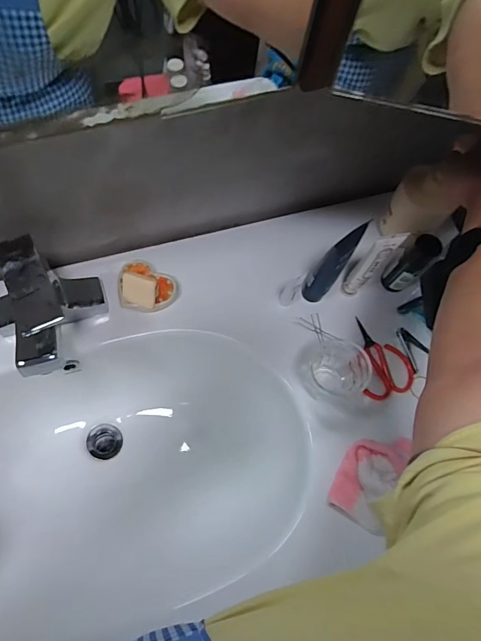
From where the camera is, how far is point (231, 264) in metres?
0.718

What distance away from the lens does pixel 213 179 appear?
55.9cm

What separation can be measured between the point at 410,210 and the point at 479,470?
439 mm

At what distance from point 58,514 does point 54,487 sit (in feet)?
0.138

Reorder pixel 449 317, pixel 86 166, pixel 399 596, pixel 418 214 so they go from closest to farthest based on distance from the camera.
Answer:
pixel 399 596
pixel 449 317
pixel 86 166
pixel 418 214

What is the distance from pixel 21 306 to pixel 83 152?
184 millimetres

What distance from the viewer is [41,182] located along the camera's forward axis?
17.99 inches

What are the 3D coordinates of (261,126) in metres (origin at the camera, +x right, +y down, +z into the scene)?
(0.020, -0.230, 0.532)

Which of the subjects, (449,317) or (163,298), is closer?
(449,317)

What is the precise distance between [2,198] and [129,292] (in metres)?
0.178

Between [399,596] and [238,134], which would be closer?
[399,596]

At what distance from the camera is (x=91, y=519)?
554mm

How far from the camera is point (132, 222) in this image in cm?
55.2

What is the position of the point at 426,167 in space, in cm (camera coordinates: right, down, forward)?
(22.7, -18.3, 56.4)

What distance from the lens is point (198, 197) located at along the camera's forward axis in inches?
22.37

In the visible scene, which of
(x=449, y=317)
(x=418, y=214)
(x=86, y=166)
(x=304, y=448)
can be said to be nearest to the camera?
(x=449, y=317)

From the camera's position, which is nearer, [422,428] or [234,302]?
[422,428]

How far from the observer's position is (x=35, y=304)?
1.288 feet

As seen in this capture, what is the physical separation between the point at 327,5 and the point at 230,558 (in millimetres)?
539

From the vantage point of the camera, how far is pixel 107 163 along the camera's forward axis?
471 mm

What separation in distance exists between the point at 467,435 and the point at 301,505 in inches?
11.51

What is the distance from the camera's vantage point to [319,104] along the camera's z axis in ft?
1.758

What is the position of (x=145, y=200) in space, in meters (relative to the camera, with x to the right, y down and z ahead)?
(-0.129, -0.150, 0.535)
